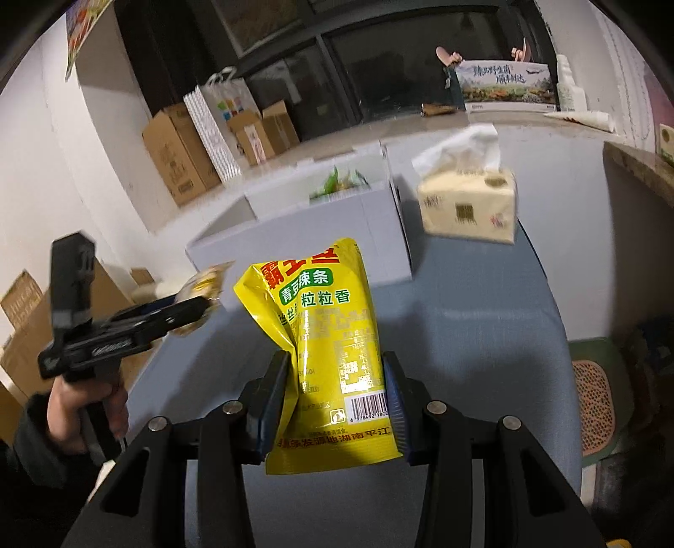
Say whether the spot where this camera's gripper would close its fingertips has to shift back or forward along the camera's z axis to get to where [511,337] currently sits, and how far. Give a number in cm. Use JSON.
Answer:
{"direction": "forward", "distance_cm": 3.8}

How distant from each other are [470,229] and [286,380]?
0.995 feet

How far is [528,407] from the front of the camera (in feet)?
0.398

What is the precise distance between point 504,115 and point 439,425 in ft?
2.230

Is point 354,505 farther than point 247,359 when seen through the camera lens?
No

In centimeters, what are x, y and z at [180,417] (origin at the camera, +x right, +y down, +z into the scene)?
(-15.6, 12.9, 21.0)

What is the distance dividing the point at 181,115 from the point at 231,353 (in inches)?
37.15

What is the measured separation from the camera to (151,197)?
0.816 meters

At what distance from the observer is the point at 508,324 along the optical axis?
177 millimetres

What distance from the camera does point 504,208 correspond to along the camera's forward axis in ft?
0.818

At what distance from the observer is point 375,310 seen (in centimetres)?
24.6

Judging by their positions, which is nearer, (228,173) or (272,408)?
(272,408)

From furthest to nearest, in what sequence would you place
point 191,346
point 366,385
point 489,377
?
point 191,346 > point 489,377 > point 366,385

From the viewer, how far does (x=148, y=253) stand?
96.8 centimetres

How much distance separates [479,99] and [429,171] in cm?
48.3

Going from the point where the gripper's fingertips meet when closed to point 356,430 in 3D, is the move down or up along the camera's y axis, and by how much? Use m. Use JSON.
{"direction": "down", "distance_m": 0.019}

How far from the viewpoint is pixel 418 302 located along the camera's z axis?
0.768 feet

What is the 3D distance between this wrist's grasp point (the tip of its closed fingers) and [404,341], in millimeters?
97

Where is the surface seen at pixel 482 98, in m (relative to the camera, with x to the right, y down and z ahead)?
(0.411, -0.526, 0.466)

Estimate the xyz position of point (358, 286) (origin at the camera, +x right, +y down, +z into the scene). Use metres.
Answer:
(0.013, -0.003, 0.126)

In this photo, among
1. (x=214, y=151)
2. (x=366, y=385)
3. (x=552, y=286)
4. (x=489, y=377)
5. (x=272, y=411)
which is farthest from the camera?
(x=214, y=151)

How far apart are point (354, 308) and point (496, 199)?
0.839ft

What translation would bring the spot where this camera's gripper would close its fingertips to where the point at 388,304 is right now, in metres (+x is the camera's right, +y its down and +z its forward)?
(0.053, -0.024, 0.118)

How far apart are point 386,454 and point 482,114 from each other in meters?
0.696

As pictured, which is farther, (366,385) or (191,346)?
(191,346)

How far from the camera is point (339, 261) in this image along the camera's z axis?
0.134m

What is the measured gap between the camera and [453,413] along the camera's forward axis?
0.069 metres
